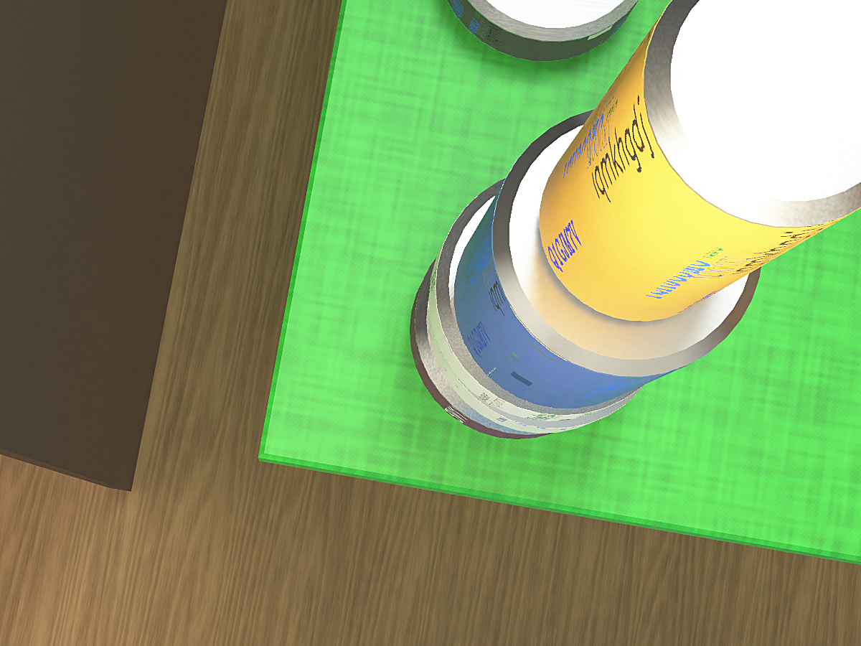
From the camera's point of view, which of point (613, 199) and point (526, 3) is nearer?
point (613, 199)

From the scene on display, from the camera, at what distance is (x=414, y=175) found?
64.3cm

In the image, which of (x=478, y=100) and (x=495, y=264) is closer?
(x=495, y=264)

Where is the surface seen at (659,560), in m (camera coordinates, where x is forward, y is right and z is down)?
(1.380, 0.198, 0.205)

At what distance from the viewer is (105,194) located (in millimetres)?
918

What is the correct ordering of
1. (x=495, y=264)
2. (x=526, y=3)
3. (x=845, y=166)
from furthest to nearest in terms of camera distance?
(x=526, y=3)
(x=495, y=264)
(x=845, y=166)

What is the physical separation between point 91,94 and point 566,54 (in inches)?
11.13

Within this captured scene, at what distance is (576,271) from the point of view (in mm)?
398

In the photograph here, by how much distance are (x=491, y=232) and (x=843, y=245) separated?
27.4 cm

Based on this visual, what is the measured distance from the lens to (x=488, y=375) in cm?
52.1

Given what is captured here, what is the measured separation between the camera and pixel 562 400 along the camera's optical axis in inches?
19.60

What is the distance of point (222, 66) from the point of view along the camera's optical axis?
1406mm

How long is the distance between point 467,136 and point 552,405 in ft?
0.551

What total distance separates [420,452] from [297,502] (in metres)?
0.747

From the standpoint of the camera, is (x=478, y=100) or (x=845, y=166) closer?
(x=845, y=166)

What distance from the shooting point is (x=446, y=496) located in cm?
137.1

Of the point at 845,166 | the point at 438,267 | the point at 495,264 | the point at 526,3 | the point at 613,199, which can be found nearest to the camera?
the point at 845,166

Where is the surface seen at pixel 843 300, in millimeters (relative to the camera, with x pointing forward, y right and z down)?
(651, 169, -9)

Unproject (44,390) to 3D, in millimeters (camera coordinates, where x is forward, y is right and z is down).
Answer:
(831, -201, 35)

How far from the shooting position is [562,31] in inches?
24.46

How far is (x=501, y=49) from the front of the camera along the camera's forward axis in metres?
0.646

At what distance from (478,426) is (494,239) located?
0.636 ft

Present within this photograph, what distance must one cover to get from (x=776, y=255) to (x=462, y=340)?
8.10 inches
